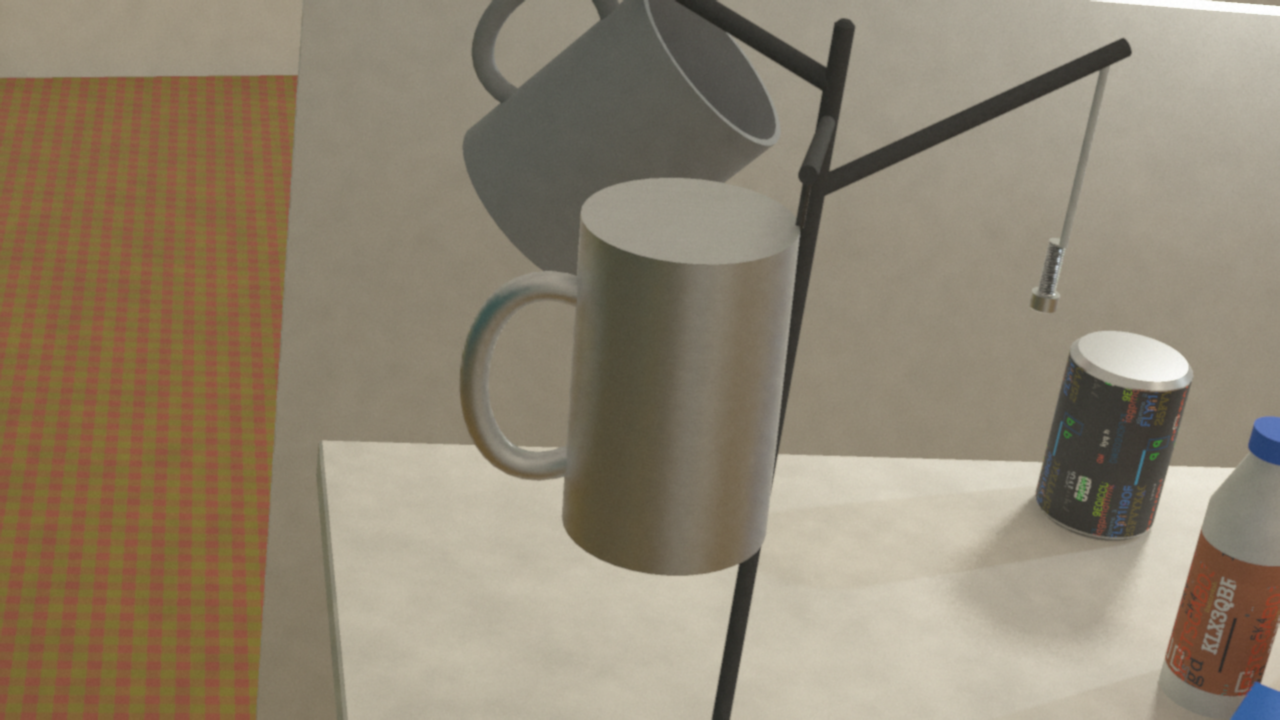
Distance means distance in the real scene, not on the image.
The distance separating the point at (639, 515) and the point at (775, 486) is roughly 64.1 centimetres.
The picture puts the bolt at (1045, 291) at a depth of 96.7 centimetres.
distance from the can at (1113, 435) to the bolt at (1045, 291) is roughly 36.7 centimetres
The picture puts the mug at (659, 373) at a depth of 69.4 centimetres.
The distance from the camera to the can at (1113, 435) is 131.1 centimetres.
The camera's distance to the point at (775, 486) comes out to 135.3 centimetres.
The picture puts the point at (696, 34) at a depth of 98.9 centimetres.
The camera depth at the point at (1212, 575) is 116.0 centimetres.
